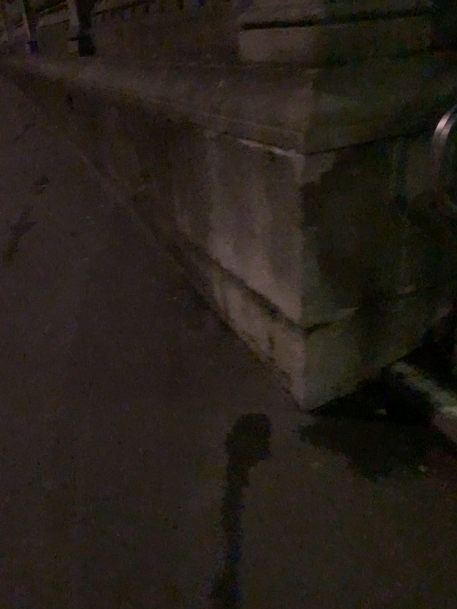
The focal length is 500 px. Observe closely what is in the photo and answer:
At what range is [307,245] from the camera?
152 centimetres

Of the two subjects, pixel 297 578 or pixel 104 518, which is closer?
pixel 297 578

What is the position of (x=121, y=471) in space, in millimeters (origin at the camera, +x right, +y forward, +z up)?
(-340, 1616, -555)

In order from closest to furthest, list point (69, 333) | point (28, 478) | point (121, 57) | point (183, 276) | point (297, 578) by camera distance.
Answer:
point (297, 578) < point (28, 478) < point (69, 333) < point (183, 276) < point (121, 57)

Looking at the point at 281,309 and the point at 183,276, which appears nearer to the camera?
the point at 281,309

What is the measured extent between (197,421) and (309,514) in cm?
51

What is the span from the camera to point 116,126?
302 centimetres

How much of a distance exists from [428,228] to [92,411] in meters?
1.34

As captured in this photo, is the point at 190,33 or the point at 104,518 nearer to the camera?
the point at 104,518

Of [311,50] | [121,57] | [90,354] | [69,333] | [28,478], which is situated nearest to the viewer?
[311,50]

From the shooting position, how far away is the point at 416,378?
71.4 inches

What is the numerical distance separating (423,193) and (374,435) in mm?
788

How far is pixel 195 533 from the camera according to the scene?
142 cm

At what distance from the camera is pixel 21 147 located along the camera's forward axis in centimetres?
495

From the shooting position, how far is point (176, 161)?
89.2 inches

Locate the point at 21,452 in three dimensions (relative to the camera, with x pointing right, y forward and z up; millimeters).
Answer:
(-700, 1714, -524)

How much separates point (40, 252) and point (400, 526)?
2418 mm

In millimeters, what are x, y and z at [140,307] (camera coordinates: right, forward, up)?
(-415, 2408, -43)

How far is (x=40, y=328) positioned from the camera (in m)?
2.32

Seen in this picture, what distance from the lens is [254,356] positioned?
2.00 metres

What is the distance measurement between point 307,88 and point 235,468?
1.16 meters

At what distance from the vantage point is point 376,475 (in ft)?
5.02

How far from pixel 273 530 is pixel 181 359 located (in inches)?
33.1
